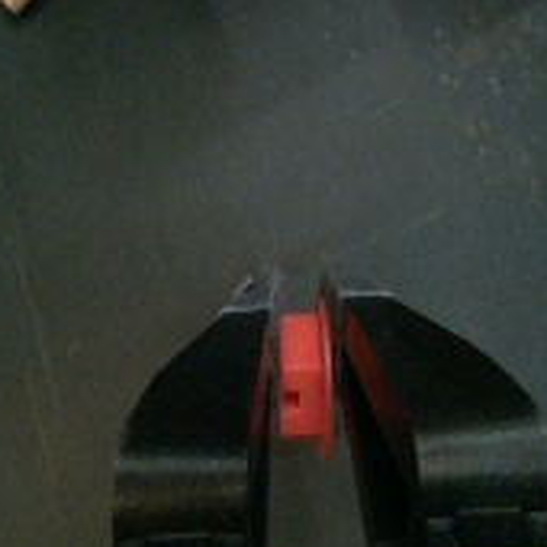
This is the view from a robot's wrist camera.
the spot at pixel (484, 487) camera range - 2.9 inches
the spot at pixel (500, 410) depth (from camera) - 3.0 inches
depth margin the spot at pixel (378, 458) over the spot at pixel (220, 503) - 1.5 inches
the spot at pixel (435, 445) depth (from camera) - 2.9 inches
